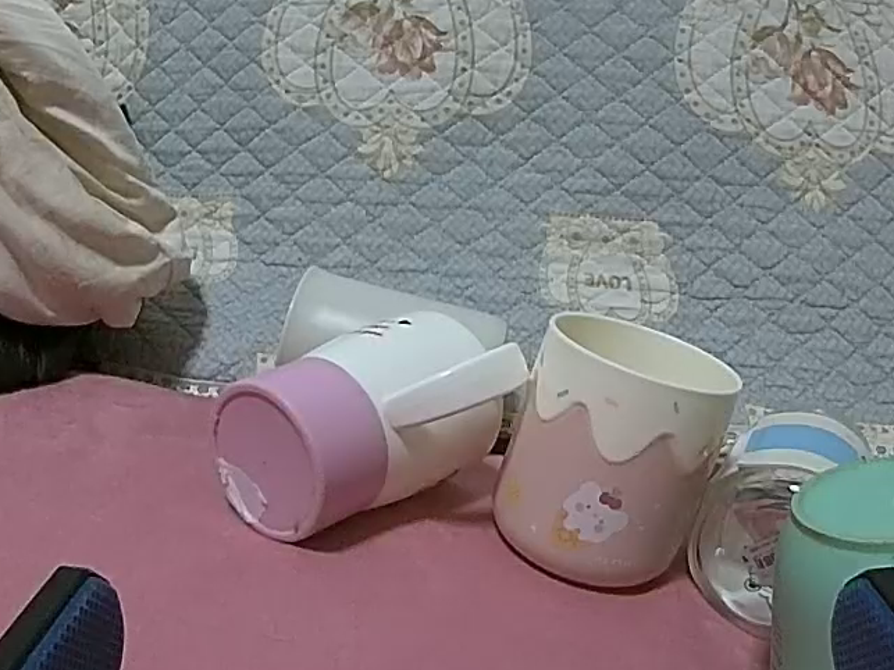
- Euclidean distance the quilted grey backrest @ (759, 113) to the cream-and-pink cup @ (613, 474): 348 mm
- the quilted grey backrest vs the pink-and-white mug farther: the quilted grey backrest
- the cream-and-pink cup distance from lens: 311 mm
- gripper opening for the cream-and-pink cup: 79 mm
